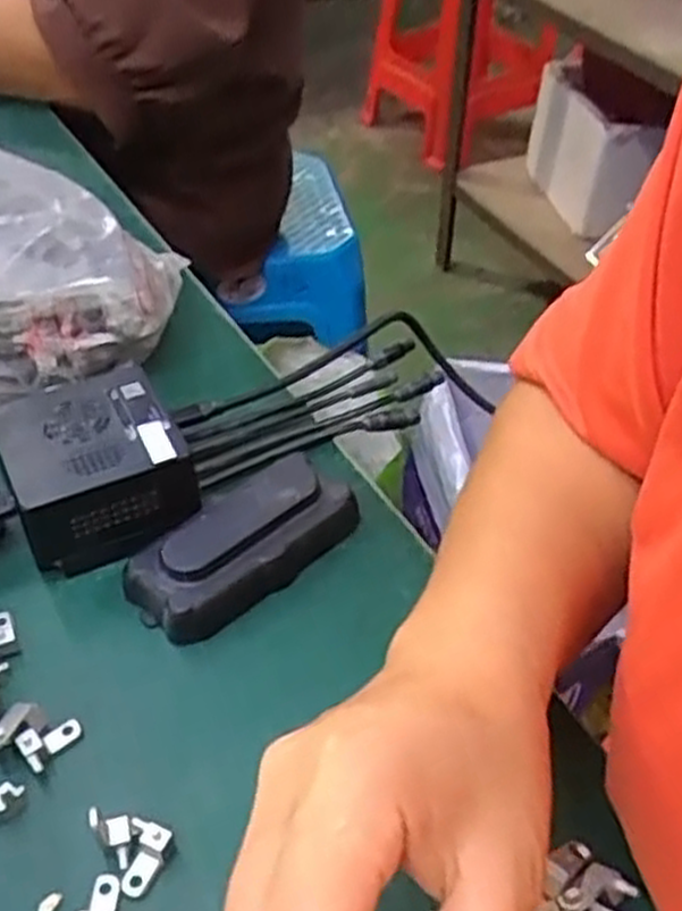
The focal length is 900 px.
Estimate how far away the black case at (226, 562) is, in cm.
40.9
